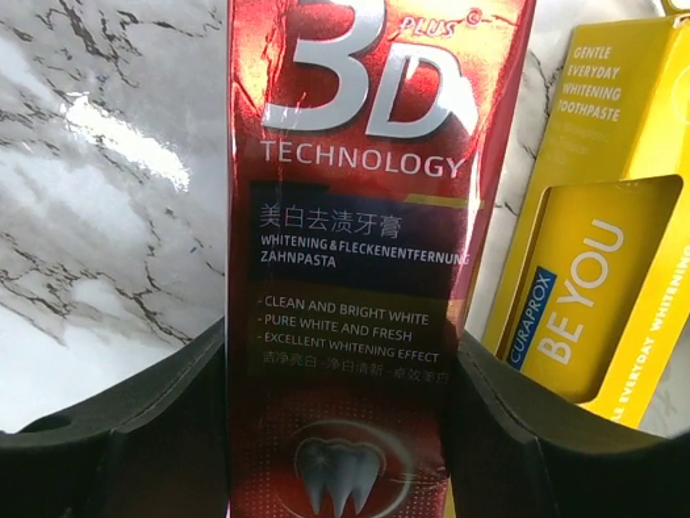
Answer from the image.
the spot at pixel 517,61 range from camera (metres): 0.09
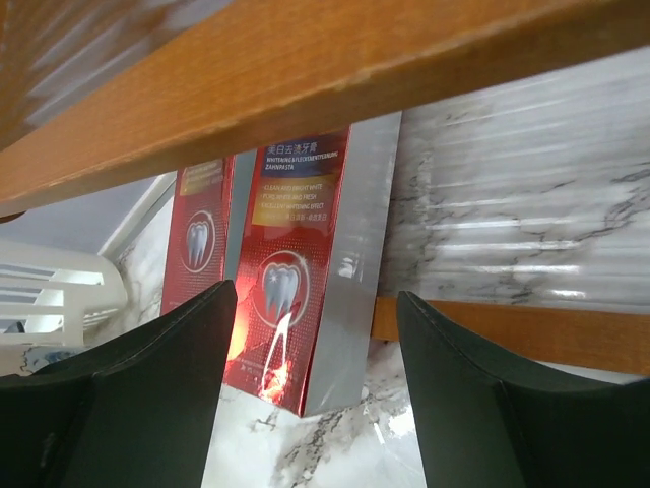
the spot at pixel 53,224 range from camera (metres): 0.40
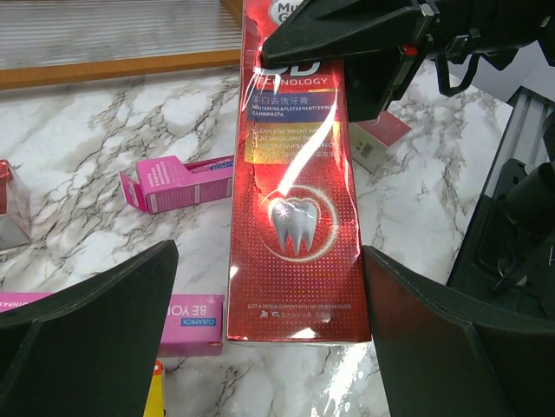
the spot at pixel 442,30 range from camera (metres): 0.21
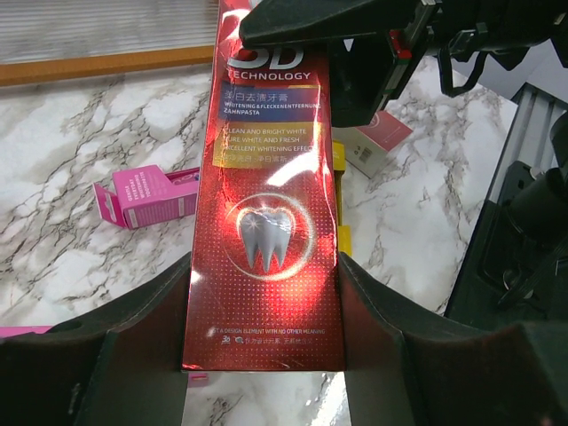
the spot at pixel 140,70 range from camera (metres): 0.37
